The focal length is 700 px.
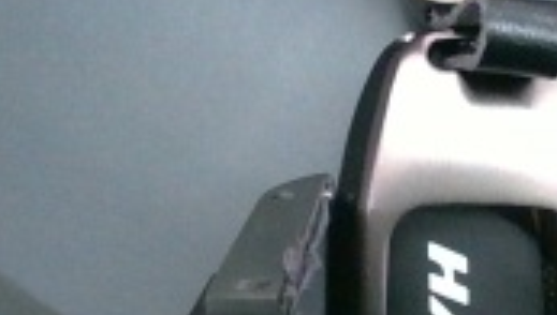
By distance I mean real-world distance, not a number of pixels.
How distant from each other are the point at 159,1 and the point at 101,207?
3.7 centimetres

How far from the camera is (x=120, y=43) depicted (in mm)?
128

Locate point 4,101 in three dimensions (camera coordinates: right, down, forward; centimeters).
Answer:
(-4.5, -0.9, 13.1)

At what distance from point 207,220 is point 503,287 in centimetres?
5.4

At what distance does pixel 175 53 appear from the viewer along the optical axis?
12.6cm

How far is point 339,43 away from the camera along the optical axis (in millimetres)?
121

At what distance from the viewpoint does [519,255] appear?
0.274 feet

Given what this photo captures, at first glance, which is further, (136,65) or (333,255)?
(136,65)

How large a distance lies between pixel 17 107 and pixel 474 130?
0.081 meters

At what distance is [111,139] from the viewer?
126mm

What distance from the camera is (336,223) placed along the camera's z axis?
0.301ft

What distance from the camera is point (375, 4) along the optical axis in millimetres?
121

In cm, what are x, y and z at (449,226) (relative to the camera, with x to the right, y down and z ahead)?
(2.2, 0.9, 8.6)

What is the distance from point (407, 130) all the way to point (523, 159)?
15 millimetres

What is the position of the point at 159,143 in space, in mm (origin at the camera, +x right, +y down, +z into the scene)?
(-19, -2, 124)

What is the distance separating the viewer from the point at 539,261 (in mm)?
83

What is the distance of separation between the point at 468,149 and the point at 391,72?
0.56 inches

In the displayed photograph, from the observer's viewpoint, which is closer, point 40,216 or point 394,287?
point 394,287

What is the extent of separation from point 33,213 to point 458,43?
7.7 centimetres

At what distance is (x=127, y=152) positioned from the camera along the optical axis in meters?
0.125
